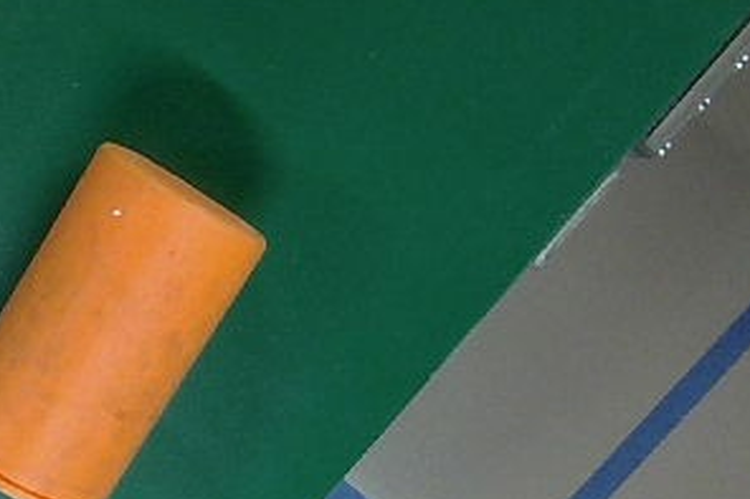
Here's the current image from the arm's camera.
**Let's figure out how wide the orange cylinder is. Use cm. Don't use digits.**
Five centimetres

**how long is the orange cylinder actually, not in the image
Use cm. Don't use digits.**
Nine centimetres

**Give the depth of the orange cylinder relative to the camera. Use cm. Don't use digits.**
Twenty-seven centimetres

